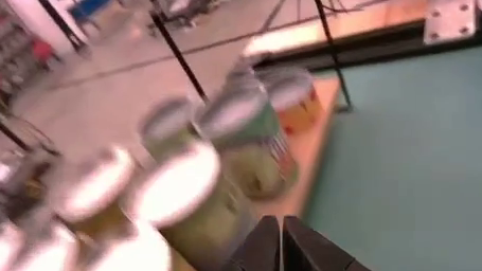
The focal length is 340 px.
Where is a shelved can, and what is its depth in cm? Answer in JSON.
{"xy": [237, 123], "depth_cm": 24.6}
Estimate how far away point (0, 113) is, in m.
3.15
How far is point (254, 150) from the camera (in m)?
0.26
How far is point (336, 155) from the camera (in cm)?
35.9
